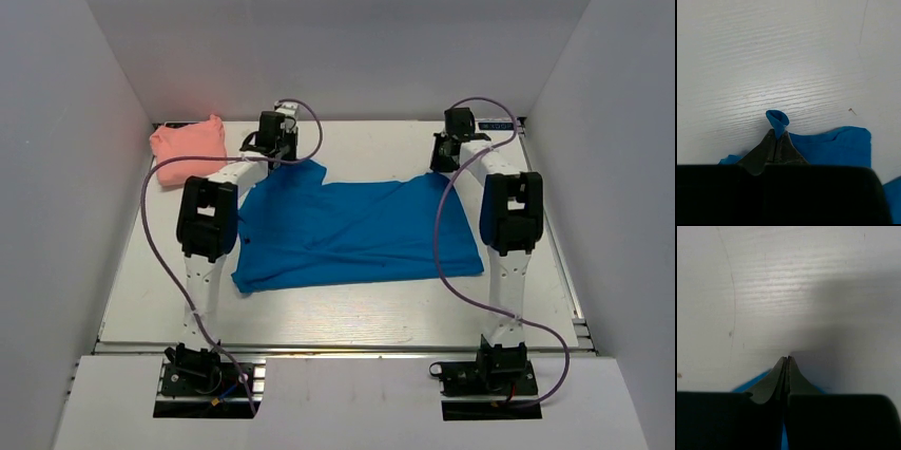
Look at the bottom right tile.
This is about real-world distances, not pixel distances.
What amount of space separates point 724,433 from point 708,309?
0.493 ft

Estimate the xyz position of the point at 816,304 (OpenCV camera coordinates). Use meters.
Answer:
(0.022, -0.026, 0.146)

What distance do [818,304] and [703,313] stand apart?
10.0 cm

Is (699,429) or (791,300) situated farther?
(791,300)

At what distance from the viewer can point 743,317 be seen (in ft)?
0.518

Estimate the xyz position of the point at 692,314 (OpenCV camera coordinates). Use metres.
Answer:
(-0.086, -0.021, 0.165)

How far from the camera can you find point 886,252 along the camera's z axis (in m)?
0.130

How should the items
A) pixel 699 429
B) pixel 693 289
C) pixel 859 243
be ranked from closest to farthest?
pixel 699 429 → pixel 859 243 → pixel 693 289

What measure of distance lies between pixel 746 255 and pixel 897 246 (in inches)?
4.45

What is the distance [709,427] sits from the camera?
1.19 inches

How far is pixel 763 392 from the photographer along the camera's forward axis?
77mm

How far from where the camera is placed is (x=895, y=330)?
14.0 centimetres

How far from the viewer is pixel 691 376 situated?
0.592 ft

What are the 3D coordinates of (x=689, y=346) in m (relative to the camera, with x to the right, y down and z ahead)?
(-0.093, 0.008, 0.173)

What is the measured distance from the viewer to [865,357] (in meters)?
0.149

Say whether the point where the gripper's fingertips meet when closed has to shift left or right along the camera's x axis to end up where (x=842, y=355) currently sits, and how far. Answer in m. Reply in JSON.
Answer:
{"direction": "right", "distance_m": 0.046}

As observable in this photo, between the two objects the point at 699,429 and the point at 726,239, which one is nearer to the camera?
the point at 699,429

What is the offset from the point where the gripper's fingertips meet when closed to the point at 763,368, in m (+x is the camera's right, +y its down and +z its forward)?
(-0.021, 0.009, 0.017)

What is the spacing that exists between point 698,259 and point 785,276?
74 mm

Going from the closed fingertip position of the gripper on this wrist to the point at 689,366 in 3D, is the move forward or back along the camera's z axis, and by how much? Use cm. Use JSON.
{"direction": "forward", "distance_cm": 2.9}

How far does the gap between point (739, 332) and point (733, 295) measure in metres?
0.031

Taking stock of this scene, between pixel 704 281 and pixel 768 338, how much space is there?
7.2 centimetres

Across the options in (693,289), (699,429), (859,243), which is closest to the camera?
(699,429)

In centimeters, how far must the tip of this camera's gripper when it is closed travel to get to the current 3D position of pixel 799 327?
3.0

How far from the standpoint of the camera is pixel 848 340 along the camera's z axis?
0.485ft

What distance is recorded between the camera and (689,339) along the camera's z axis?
171 mm

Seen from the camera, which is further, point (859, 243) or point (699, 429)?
point (859, 243)
